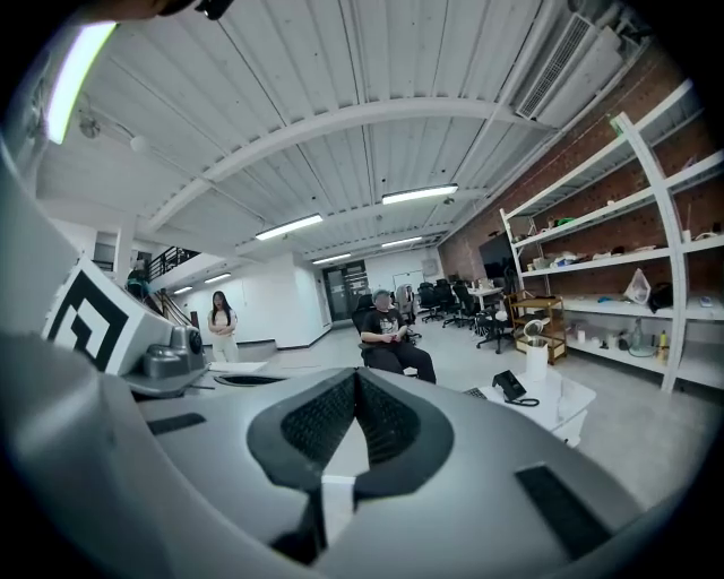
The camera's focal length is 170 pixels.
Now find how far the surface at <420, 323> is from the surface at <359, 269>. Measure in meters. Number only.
2.466
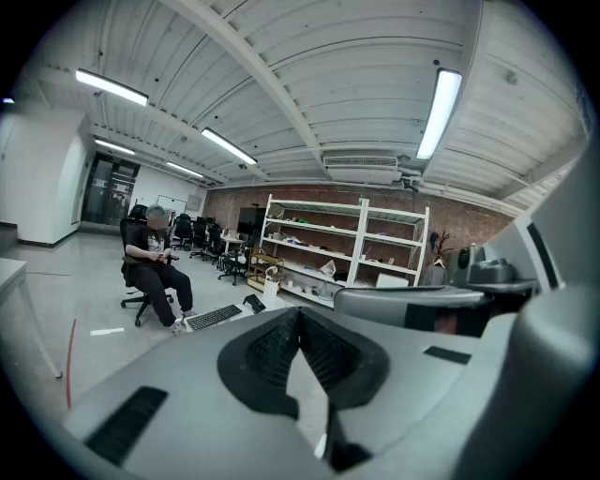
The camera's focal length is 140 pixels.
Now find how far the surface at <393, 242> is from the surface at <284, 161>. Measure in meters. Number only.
2.909
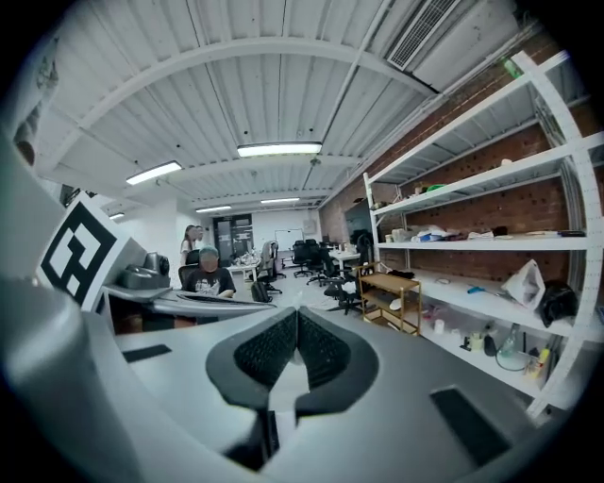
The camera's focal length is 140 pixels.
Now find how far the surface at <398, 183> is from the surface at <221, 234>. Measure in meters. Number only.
5.304
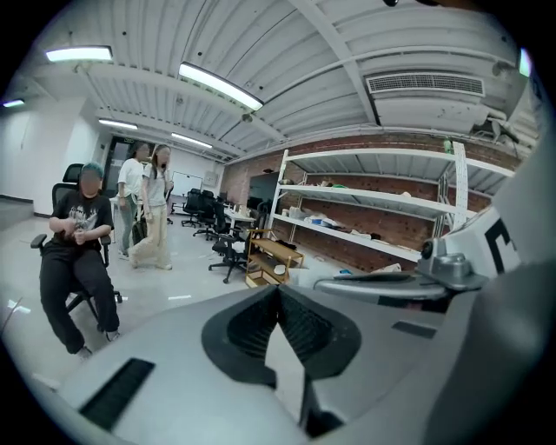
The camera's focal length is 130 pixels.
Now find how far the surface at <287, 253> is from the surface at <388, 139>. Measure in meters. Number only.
2.020
